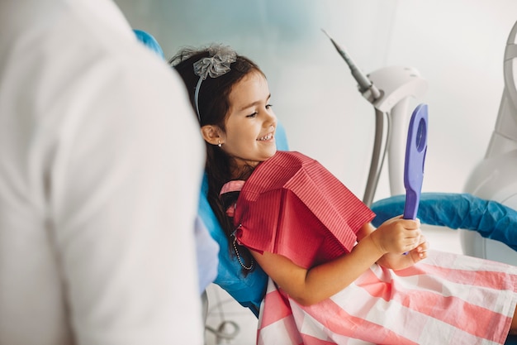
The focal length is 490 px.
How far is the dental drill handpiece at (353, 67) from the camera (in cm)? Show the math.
Edges: (321, 28), (380, 97)
True size: about 26.1 cm
Size in the image = sqrt((380 - 321)^2 + (97 - 28)^2) = 91 px
Distance = focal length * true size / size in the image = 490 * 26.1 / 91 = 140.5 cm
